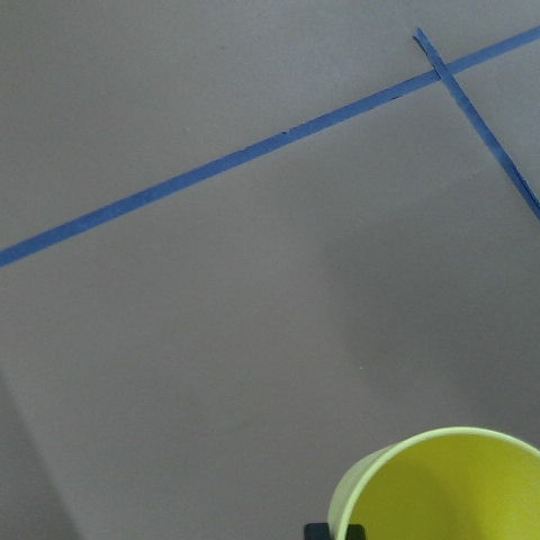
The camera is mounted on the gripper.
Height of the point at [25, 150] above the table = 0.000 m
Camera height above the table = 0.316 m
